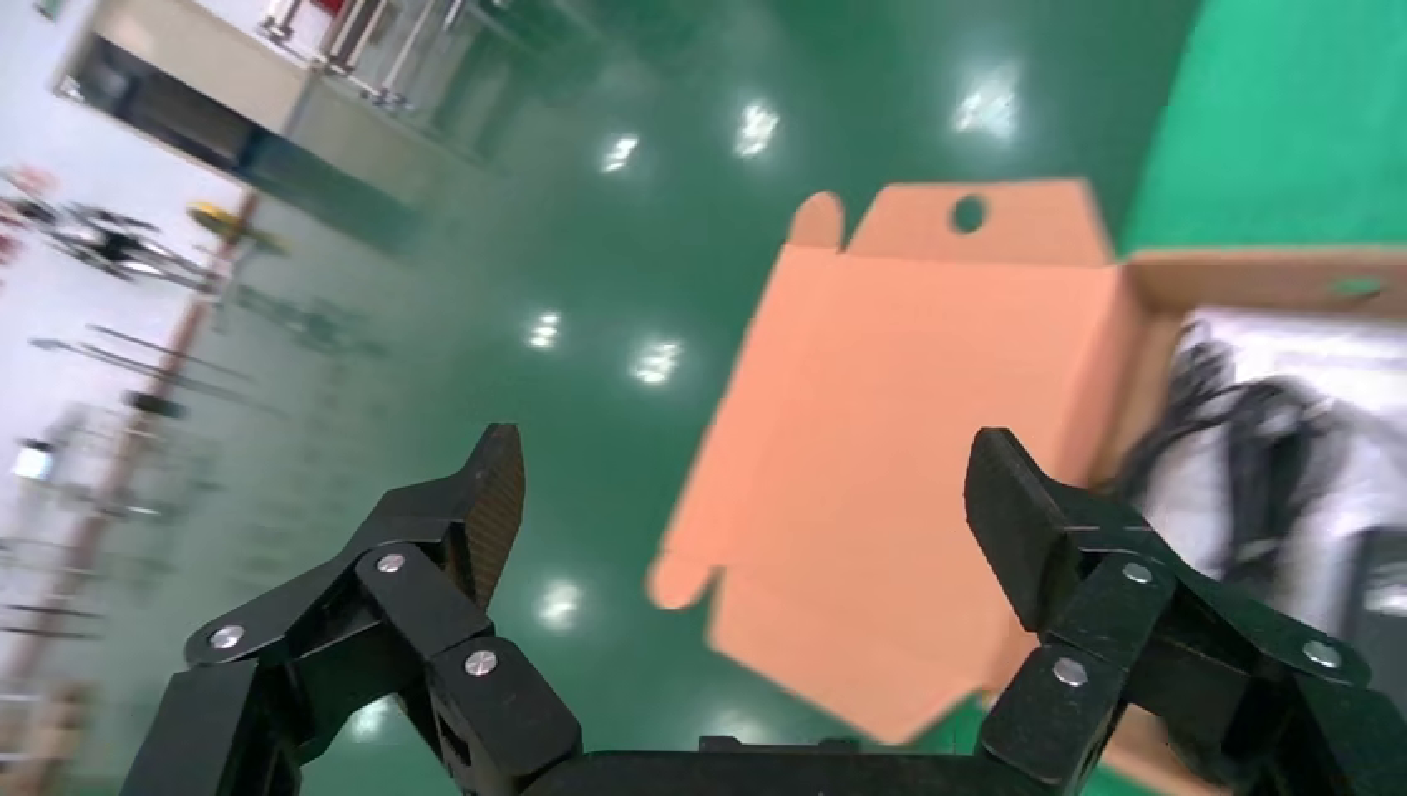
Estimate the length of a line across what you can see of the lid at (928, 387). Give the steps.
Real size: about 34.9 cm
Endpoints: (803, 698), (1011, 183)
Size in the image = sqrt((1011 - 803)^2 + (698 - 183)^2) = 555 px
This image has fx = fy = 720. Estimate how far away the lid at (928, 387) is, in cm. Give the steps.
Depth = focal length * real size / size in the image = 720 * 34.9 / 555 = 45.3 cm
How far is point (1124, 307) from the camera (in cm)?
37.1
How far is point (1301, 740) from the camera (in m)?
0.083
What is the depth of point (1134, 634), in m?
0.091
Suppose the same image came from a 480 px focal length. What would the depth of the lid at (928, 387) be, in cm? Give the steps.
Depth = focal length * real size / size in the image = 480 * 34.9 / 555 = 30.2 cm
